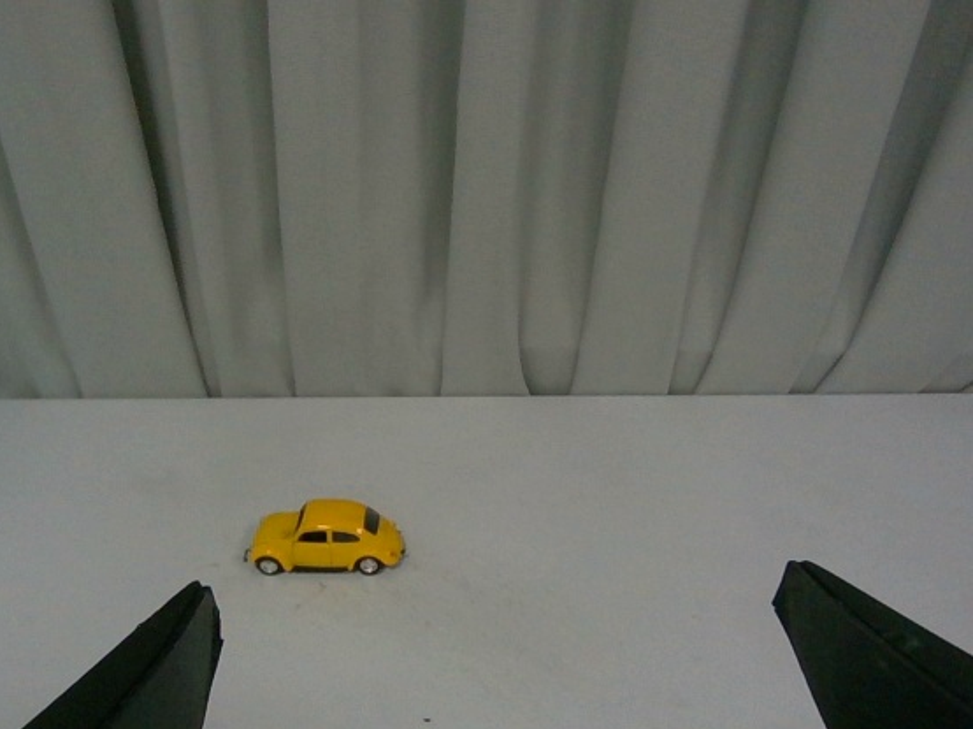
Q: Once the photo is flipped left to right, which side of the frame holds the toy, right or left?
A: right
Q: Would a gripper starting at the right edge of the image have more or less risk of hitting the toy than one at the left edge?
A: less
